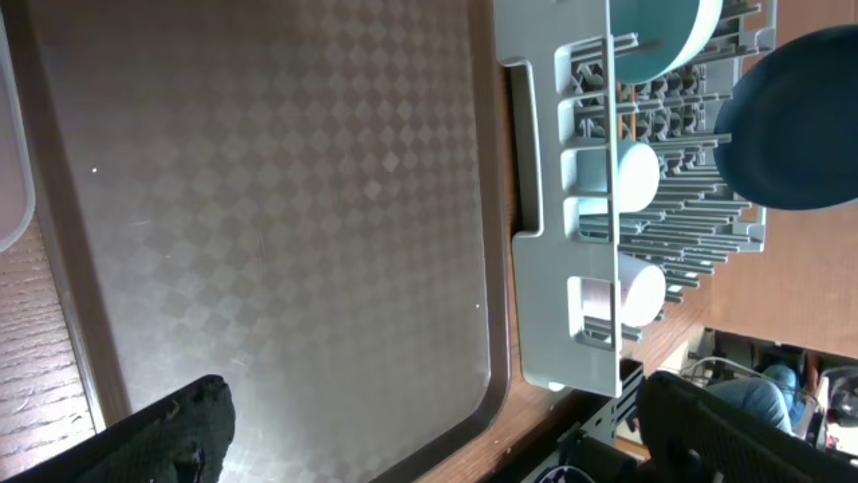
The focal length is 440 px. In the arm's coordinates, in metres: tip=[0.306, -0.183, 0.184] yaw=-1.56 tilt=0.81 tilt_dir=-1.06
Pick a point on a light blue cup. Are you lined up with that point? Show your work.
Light blue cup: at (672, 22)
Where the gripper would land if lowered straight down: (193, 276)
Gap right in the picture ≈ 0.341 m
Gap up in the picture ≈ 0.193 m
Picture right, in the arm's axes = (cos(yaw), sin(yaw)) = (cos(-1.56), sin(-1.56)) = (0.011, -1.000)
Picture up, in the arm's axes = (-sin(yaw), cos(yaw)) = (1.000, 0.011)
Move = gap right · picture right + gap up · picture up = 0.341 · (0.011, -1.000) + 0.193 · (1.000, 0.011) = (0.197, -0.339) m
Target = tip + move = (0.306, -0.183) + (0.197, -0.339) = (0.503, -0.522) m
Length of the move = √(0.197² + (-0.339)²) = 0.392 m
Lined up (within 0.02 m)? 0.392 ≥ 0.02, so no
